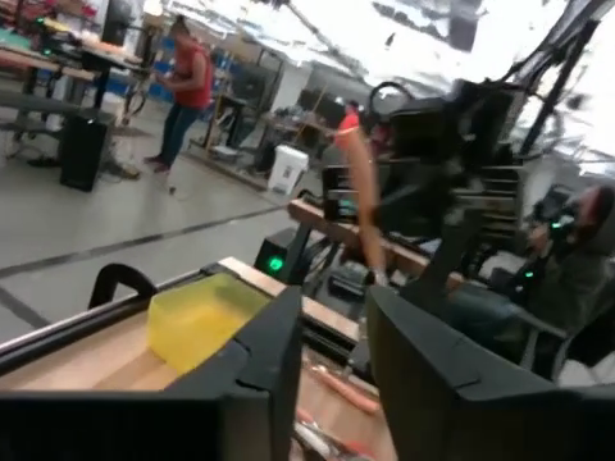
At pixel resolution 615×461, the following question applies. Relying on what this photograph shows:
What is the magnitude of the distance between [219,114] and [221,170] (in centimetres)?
75.3

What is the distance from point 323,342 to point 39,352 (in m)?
0.428

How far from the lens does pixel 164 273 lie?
2.557 meters

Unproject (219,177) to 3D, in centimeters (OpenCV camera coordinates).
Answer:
(-114.0, -68.9, 537.7)

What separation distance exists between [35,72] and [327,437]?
4.155 meters

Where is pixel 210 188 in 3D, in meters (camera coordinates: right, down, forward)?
(-1.117, -0.480, 4.779)

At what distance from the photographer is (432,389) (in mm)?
66

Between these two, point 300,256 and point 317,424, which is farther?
point 300,256

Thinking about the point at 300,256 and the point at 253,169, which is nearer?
the point at 300,256

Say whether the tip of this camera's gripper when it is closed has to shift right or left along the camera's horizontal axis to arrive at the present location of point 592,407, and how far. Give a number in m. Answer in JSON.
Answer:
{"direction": "right", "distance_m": 0.016}

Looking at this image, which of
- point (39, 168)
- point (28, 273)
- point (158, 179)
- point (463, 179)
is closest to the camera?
point (463, 179)

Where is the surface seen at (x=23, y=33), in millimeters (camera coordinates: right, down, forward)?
(-2368, -1641, 3394)

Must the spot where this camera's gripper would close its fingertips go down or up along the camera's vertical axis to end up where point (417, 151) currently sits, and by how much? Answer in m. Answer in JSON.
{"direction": "up", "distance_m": 0.092}

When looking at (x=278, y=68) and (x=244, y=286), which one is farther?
(x=278, y=68)

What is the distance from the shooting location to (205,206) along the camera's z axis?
4.101 metres

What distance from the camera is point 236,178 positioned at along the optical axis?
5.610 metres

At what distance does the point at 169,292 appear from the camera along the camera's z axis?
0.626 meters

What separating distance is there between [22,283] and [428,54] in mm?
4793

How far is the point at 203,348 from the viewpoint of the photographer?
521 millimetres

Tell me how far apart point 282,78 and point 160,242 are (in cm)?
329.3

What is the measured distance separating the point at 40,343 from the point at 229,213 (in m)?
3.758

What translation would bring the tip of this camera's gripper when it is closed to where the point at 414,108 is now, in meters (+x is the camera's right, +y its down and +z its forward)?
(0.086, -0.128, 0.258)

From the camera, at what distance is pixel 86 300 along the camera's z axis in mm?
2013

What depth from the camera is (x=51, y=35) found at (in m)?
3.498

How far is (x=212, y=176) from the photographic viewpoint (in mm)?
5310

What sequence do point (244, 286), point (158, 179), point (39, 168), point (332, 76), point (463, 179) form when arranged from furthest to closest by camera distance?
point (332, 76), point (158, 179), point (39, 168), point (244, 286), point (463, 179)

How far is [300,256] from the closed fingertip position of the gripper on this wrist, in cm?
199.0
